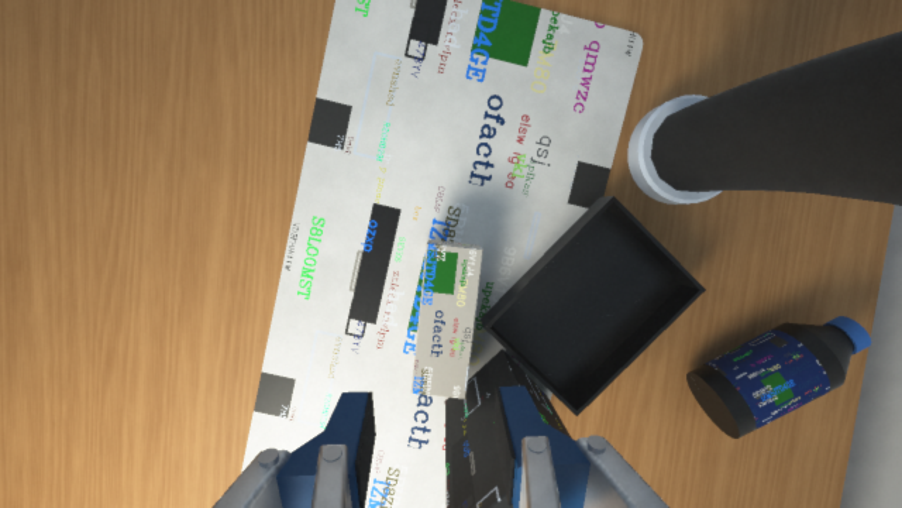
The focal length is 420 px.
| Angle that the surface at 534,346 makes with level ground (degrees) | 0 degrees |
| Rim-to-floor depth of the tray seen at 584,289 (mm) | 27 millimetres |
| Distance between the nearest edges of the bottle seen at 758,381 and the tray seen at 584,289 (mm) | 50 millimetres |
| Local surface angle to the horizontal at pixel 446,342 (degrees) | 0 degrees |
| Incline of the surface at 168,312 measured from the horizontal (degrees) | 0 degrees |
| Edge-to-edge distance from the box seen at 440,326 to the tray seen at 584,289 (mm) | 10 millimetres |
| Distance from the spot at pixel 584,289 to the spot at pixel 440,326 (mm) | 138 millimetres |
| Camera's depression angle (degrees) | 85 degrees |
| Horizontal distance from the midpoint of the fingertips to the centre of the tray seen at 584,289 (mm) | 130 millimetres |
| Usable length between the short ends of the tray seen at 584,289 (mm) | 145 millimetres |
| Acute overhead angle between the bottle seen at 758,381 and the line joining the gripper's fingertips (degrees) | 27 degrees |
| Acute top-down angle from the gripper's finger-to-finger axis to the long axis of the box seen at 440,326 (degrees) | 83 degrees |
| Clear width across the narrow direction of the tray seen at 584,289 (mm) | 105 millimetres |
